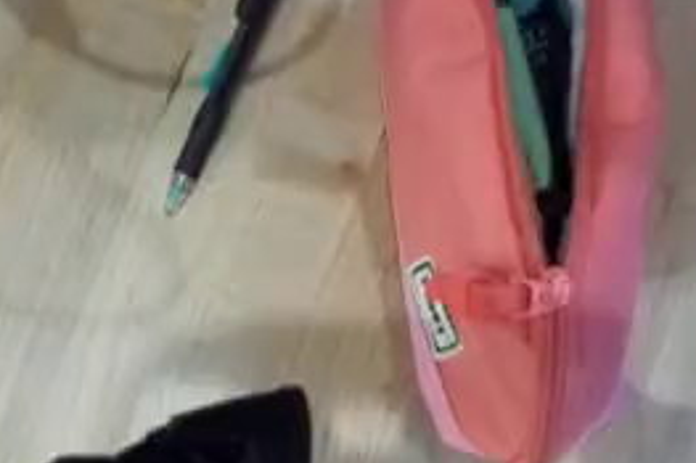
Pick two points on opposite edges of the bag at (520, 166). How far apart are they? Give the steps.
True size ≈ 9.2 cm
Edges: (390, 166), (654, 166)
Size in pixels = 654 - 390 = 264 px
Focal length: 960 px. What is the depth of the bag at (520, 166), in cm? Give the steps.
Distance = focal length · true size / size in pixels = 960 · 9.2 / 264 = 33.5 cm
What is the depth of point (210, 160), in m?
0.409
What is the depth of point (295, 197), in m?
0.405
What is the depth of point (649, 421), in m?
0.387
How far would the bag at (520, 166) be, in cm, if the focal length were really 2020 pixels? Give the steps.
Distance = focal length · true size / size in pixels = 2020 · 9.2 / 264 = 70.4 cm
